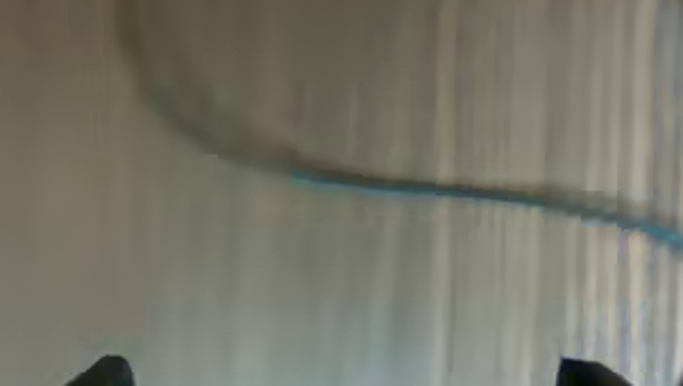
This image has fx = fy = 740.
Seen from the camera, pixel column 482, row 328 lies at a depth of 29 centimeters.
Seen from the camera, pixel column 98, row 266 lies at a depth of 31 centimeters.
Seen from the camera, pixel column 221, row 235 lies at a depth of 30 centimeters.
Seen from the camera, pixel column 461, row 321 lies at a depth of 29 centimeters.
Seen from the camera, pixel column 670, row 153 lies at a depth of 26 centimeters.
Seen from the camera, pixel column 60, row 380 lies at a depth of 32 centimeters.
